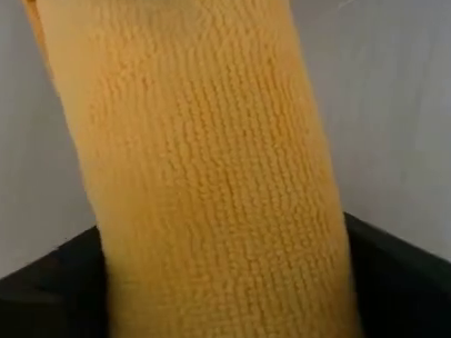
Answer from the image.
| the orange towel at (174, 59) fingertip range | 5.8 centimetres |
